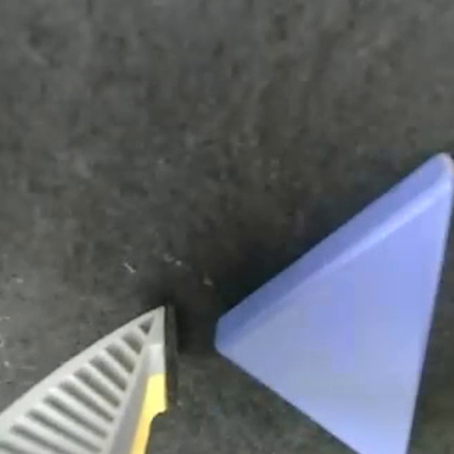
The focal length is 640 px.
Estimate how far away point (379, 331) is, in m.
0.107
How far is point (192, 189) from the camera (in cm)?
9.6
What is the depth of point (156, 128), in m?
0.090
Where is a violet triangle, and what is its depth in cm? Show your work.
Location: (346, 296)
Opposite edges: (261, 285), (431, 318)
Apparent span = √((431 − 261)² + (318 − 285)²) = 173 px
Physical span ≈ 2.8 cm
Depth = focal length × physical span ÷ apparent span = 640 × 2.8 ÷ 173 = 10.4 cm
